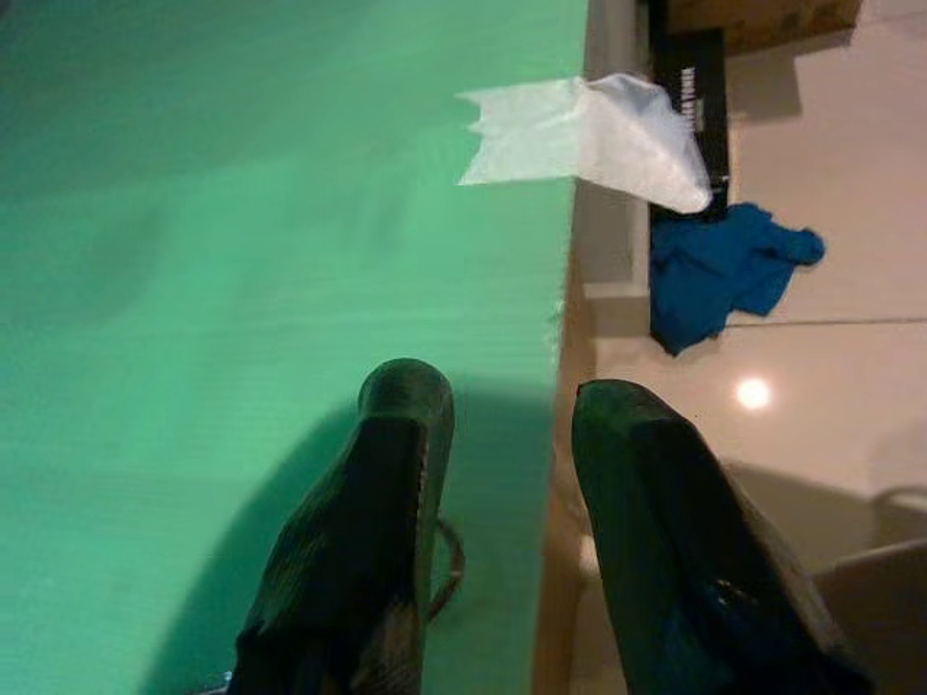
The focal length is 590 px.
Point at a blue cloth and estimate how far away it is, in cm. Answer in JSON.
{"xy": [713, 268], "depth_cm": 76.6}
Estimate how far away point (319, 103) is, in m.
0.237
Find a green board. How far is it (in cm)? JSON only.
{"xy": [239, 228], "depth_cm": 21.3}
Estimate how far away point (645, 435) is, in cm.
7.7
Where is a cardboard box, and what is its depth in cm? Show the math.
Location: (755, 25)
Edges: (668, 27), (852, 27)
Apparent size = 852 - 668 = 184 px
Real size ≈ 29.5 cm
Depth = focal length × real size / apparent size = 590 × 29.5 / 184 = 94.6 cm
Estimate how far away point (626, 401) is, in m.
0.089
